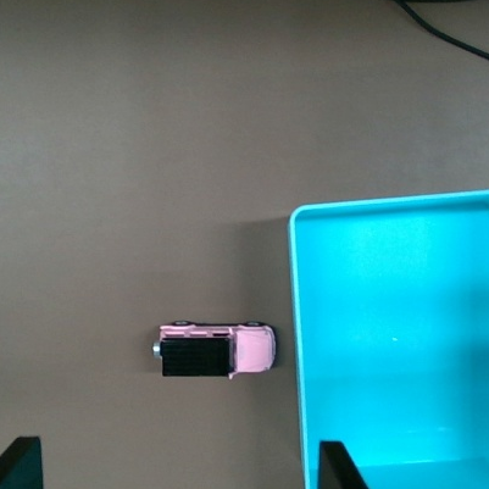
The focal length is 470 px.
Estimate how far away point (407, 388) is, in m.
0.538
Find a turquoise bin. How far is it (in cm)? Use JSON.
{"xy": [427, 295], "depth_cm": 52.4}
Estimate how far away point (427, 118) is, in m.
0.502
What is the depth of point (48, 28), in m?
0.502
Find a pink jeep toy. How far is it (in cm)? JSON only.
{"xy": [192, 349], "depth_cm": 49.7}
